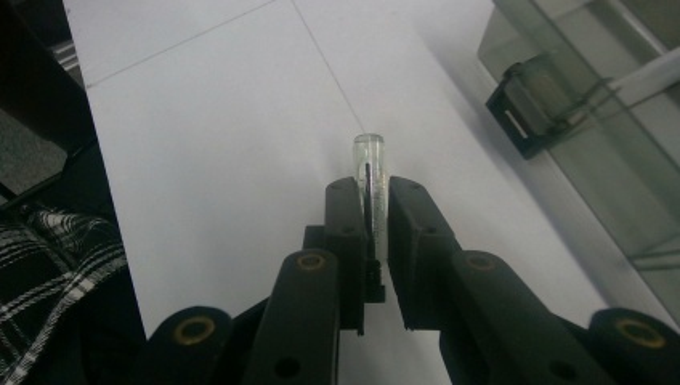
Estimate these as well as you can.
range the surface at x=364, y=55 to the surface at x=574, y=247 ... 11.0 cm
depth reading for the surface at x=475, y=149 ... 13.4 cm
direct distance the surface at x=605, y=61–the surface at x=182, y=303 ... 18.9 cm
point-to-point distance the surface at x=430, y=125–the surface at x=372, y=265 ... 7.3 cm
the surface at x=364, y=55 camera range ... 15.1 cm
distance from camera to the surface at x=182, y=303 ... 13.0 cm
